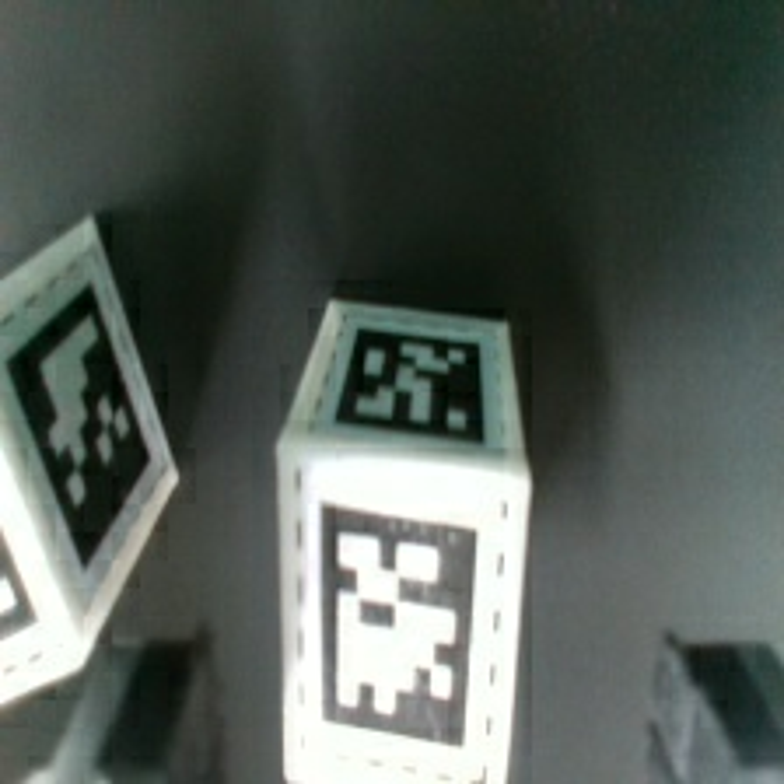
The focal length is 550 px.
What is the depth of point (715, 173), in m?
0.09
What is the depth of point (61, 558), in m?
0.08
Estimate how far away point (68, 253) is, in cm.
8.9
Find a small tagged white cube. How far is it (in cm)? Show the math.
Pixel: (404, 481)
Endpoints: (281, 542), (526, 542)
Size in pixels = 526 - 281 = 245 px
Actual size: about 3.1 cm
Depth = focal length * actual size / size in pixels = 550 * 3.1 / 245 = 7.0 cm
